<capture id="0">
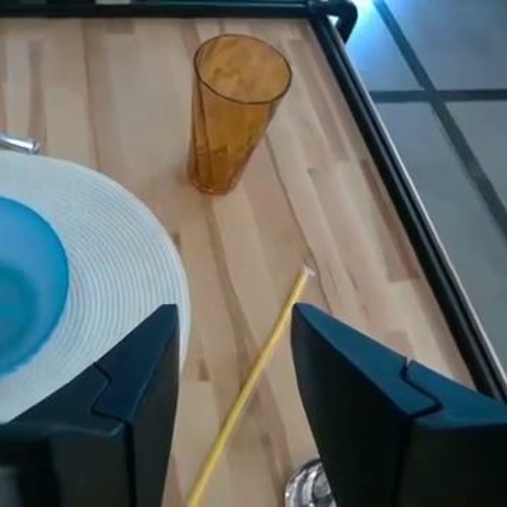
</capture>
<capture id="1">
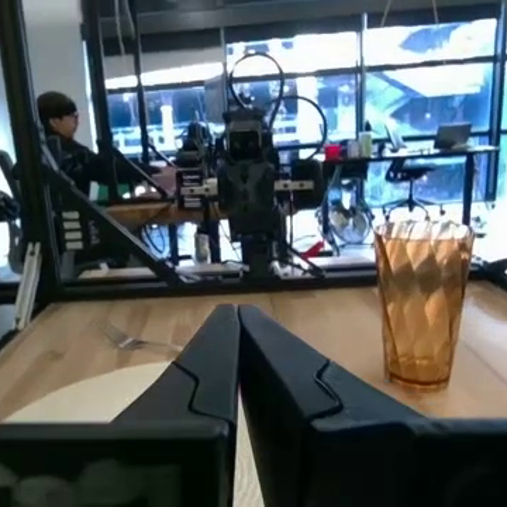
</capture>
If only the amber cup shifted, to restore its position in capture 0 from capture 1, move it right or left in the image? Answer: left
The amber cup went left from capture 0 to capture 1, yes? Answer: no
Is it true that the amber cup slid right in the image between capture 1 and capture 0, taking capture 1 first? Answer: no
